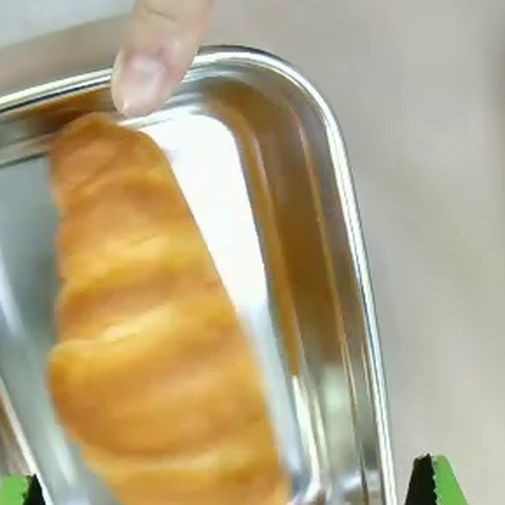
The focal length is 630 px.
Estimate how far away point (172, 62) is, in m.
0.133
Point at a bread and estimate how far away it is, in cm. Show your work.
Pixel: (154, 376)
Edge pixels: (57, 407), (239, 327)
Apparent span = sqrt((239 - 57)**2 + (407 - 327)**2) = 199 px
Physical span ~ 5.0 cm
Depth = focal length * physical span / apparent span = 630 * 5.0 / 199 = 15.8 cm
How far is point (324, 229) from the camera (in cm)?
17.4
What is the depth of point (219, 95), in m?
0.186
